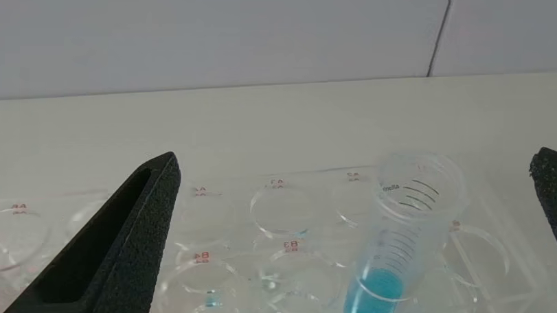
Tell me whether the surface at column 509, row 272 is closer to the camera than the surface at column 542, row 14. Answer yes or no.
Yes

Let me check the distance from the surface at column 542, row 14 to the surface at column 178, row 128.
346 mm

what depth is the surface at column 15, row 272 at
266 mm

